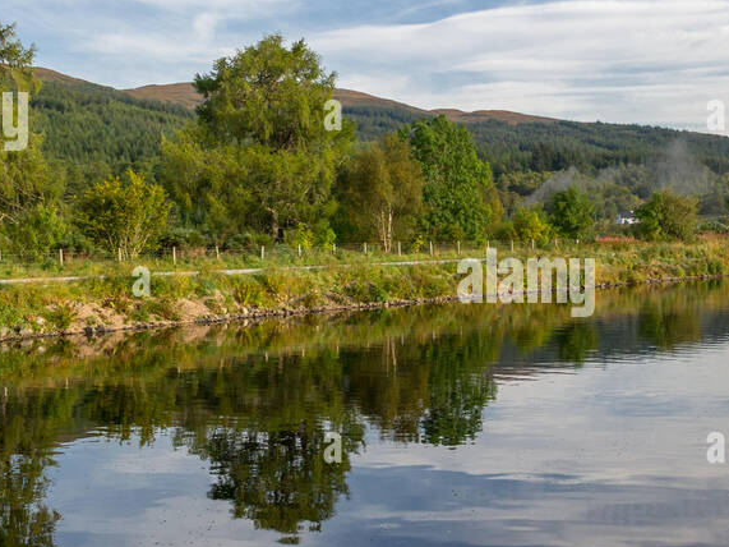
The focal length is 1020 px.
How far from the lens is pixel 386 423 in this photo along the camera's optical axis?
1951cm

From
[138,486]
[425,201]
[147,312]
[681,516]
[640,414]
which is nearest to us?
[681,516]

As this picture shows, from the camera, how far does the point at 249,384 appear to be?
2435cm

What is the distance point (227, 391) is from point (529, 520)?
11.9 metres

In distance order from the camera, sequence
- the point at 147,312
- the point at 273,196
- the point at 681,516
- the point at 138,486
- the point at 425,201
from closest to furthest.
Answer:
the point at 681,516, the point at 138,486, the point at 147,312, the point at 273,196, the point at 425,201

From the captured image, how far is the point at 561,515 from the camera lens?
1276cm

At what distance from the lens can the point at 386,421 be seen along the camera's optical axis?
1978 centimetres

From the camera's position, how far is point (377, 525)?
499 inches

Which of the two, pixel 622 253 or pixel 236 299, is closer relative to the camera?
pixel 236 299

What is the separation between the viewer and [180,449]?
58.3ft

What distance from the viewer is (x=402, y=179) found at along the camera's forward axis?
232 feet

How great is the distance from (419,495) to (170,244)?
151ft

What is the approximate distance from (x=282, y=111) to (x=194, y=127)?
20.5ft

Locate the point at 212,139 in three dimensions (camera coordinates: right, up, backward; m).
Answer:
(-9.70, 8.65, -70.14)

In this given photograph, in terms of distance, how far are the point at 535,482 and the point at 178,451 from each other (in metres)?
6.31

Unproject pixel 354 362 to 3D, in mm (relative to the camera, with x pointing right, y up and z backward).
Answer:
(-244, -2436, -28166)

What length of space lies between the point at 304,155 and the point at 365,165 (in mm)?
5600

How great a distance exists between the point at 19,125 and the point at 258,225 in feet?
54.5

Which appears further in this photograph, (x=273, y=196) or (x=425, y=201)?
(x=425, y=201)

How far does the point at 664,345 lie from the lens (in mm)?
31107

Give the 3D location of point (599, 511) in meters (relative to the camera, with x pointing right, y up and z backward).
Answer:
(3.02, -3.08, -12.78)

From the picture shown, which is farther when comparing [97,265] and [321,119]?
[321,119]

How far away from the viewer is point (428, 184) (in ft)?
250
